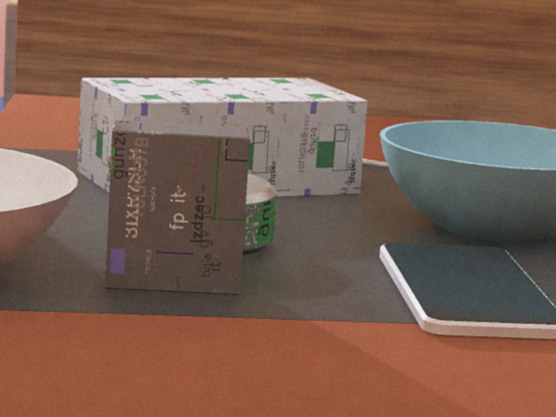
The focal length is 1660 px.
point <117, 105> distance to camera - 104.5 centimeters.
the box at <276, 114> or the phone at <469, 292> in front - The phone.
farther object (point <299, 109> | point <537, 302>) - Point <299, 109>.
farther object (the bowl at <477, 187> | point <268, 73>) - Point <268, 73>.
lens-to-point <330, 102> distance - 108.9 centimeters.
